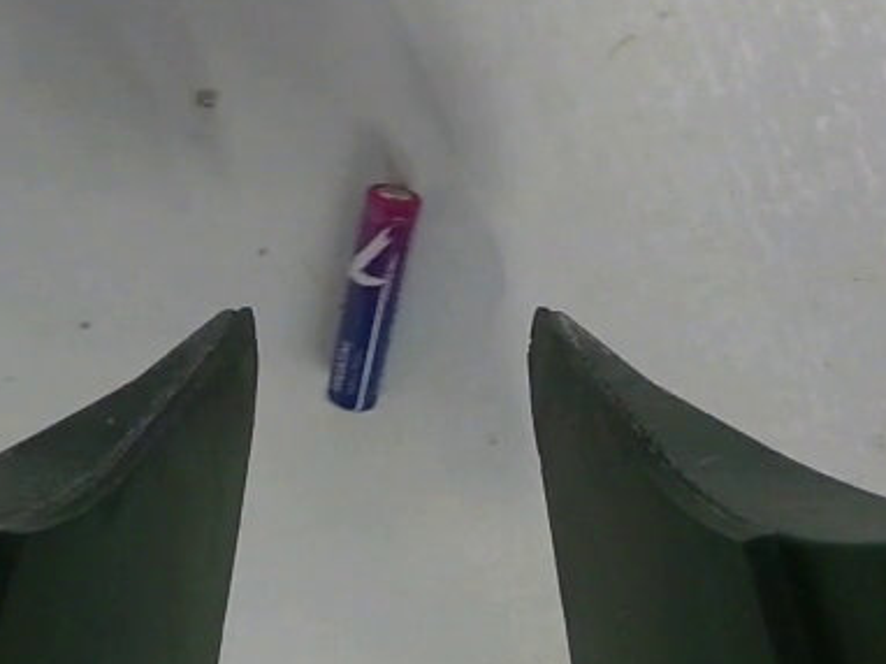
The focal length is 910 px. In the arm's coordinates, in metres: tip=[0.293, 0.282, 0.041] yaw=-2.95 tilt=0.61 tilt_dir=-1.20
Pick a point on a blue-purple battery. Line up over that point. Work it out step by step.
Blue-purple battery: at (376, 268)
Going straight down, the gripper lands at: (406, 295)
Gap right in the image: about -0.005 m
Gap up in the image: about 0.006 m
Image right, in the arm's axes = (cos(yaw), sin(yaw)) = (cos(-2.95), sin(-2.95)) = (-0.982, -0.190)
Image up, in the arm's axes = (-sin(yaw), cos(yaw)) = (0.190, -0.982)
Move = gap right * image right + gap up * image up = -0.005 * (-0.982, -0.190) + 0.006 * (0.190, -0.982) = (0.006, -0.005) m
New position = tip + move = (0.293, 0.282) + (0.006, -0.005) = (0.299, 0.277) m
Distance to move = sqrt(0.006^2 + (-0.005)^2) = 0.008 m
Lined up already (within 0.02 m)? 0.008 < 0.02, so yes
